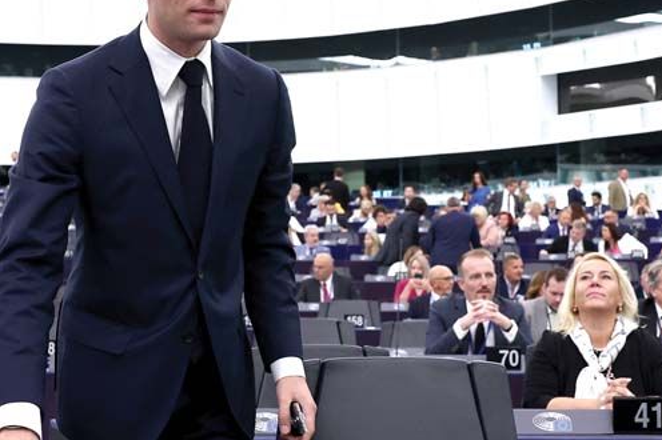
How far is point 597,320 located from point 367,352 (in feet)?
2.82

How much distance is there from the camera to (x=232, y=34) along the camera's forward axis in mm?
23835

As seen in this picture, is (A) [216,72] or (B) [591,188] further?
(B) [591,188]

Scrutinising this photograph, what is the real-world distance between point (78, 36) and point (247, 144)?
23.3m

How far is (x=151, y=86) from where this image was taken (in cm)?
201

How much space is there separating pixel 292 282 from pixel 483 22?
20.8 m

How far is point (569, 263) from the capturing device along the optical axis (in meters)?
10.5

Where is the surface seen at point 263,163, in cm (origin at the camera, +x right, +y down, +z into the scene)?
(-12, -10, 210)

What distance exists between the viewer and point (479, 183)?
17707mm

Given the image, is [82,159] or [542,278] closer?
[82,159]

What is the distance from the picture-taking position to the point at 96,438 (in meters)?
1.96

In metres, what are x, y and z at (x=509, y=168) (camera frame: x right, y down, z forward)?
(3.26, -0.95, 22.27)

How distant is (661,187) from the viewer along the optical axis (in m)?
19.1

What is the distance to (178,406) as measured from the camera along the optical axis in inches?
78.4

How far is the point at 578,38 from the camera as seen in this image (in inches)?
831

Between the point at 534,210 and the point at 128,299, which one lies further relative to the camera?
the point at 534,210

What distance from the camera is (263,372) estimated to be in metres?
3.97

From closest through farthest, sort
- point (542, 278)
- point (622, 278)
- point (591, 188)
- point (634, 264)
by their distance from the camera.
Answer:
1. point (622, 278)
2. point (542, 278)
3. point (634, 264)
4. point (591, 188)

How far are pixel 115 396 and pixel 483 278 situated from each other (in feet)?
13.2

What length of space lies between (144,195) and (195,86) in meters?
0.22

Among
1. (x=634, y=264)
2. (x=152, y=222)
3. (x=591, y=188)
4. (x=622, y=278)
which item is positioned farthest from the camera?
(x=591, y=188)

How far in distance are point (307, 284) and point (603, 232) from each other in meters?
3.66

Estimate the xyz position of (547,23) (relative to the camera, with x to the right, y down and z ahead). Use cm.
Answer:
(387, -352, 2164)
